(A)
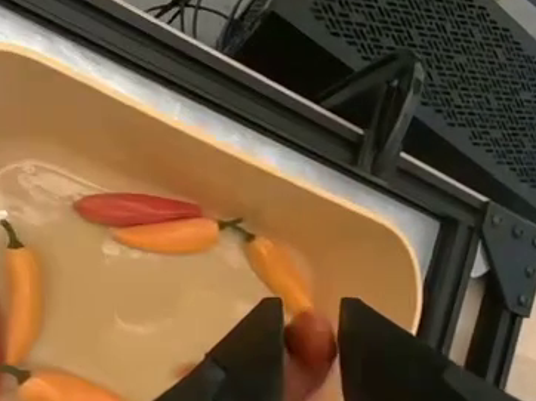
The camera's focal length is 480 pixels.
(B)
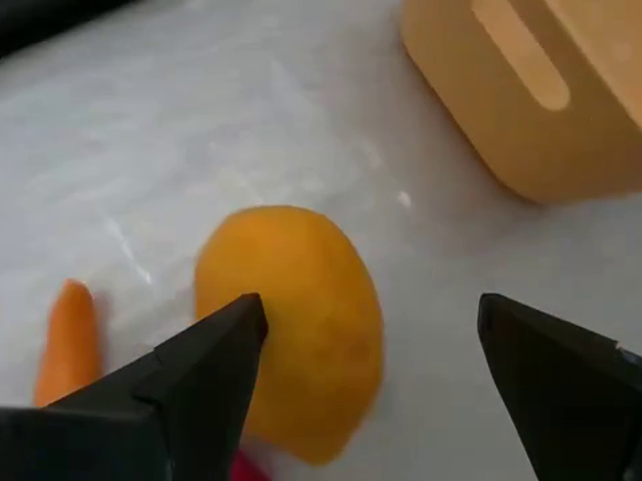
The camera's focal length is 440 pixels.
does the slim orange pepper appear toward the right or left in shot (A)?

left

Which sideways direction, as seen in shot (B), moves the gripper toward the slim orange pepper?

left

